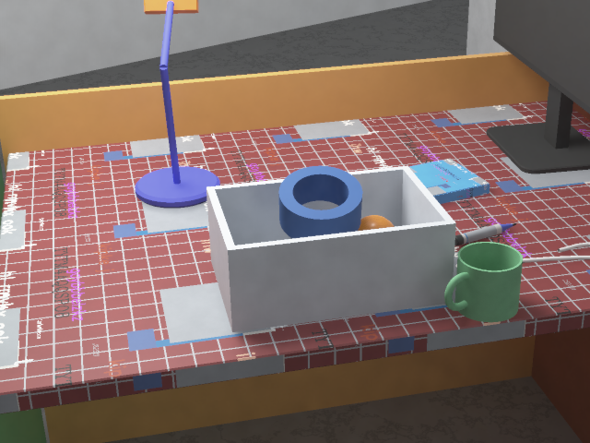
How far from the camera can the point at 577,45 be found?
1.63 meters

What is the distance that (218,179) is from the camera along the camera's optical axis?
1.68 m

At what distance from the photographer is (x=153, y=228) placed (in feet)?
5.07

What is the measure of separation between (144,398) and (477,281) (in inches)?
43.47

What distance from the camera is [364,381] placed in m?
2.26

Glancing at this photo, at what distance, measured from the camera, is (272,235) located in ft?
4.70

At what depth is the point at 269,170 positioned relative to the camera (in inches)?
68.80

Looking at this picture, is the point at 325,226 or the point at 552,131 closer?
the point at 325,226

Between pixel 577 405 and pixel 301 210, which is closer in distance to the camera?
pixel 301 210

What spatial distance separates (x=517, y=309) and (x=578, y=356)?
89.3 cm

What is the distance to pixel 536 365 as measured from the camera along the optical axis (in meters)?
2.33

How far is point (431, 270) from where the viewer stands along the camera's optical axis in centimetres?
129.1

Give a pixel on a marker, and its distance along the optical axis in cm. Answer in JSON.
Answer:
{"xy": [481, 233], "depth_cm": 147.8}

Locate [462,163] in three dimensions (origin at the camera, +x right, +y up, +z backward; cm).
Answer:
(30.1, 10.4, -175.6)

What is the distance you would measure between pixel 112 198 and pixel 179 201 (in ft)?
0.42

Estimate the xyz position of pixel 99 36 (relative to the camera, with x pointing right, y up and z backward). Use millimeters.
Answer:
(-937, 884, -4667)

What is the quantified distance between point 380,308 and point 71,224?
552 millimetres

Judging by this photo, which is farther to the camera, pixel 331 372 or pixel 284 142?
pixel 331 372
